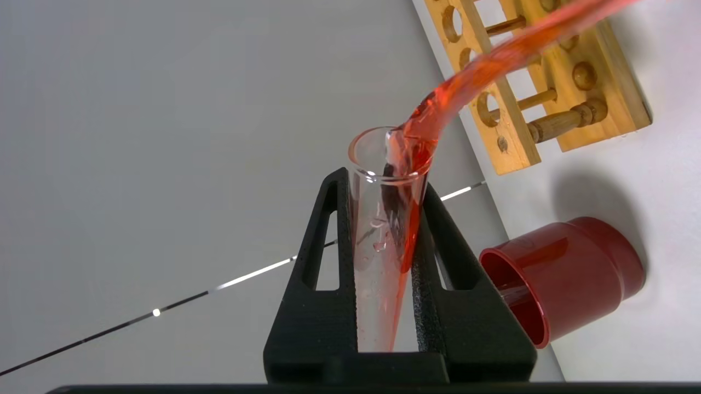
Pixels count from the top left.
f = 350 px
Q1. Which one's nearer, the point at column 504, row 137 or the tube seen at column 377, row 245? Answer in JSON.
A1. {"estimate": "tube seen at column 377, row 245"}

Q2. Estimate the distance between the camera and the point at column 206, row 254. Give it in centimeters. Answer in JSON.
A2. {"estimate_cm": 39.7}

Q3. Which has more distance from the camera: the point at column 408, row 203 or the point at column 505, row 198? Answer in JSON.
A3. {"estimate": "point at column 505, row 198"}

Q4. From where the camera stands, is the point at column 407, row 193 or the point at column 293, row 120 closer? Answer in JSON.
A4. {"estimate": "point at column 407, row 193"}

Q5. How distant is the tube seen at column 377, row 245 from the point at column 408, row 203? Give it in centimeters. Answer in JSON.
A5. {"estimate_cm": 1.8}

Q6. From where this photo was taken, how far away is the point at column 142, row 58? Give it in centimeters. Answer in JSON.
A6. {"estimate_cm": 40.4}

